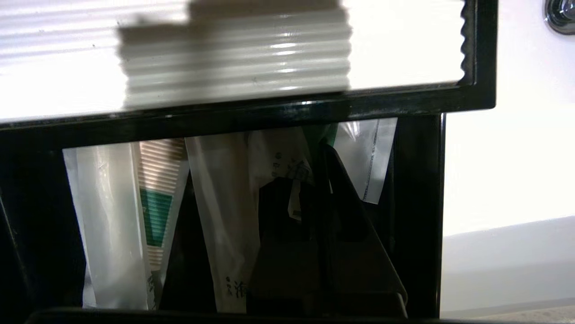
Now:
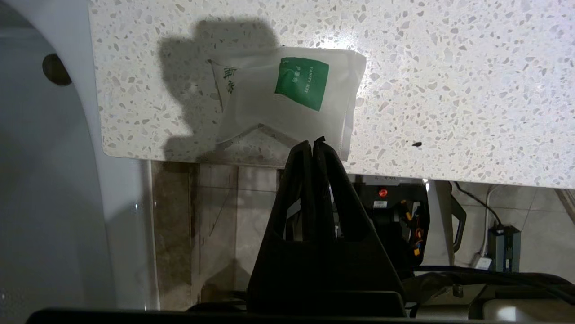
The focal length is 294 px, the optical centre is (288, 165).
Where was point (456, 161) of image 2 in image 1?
out of view
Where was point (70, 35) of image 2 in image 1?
out of view
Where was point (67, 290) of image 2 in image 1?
out of view
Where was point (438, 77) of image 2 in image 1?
out of view
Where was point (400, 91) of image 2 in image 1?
out of view
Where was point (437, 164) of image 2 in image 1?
out of view
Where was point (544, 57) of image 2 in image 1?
out of view
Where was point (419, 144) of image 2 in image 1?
out of view
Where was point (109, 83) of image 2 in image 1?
out of view
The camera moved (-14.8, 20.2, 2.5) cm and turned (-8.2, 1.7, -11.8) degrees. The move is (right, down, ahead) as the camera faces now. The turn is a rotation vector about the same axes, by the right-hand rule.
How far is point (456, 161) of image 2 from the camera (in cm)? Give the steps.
Match in image 1: out of view, so can't triangulate
Depth by eye ≈ 20.5 cm
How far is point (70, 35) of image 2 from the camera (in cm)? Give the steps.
Match in image 1: out of view, so can't triangulate
Depth by eye ≈ 38.3 cm
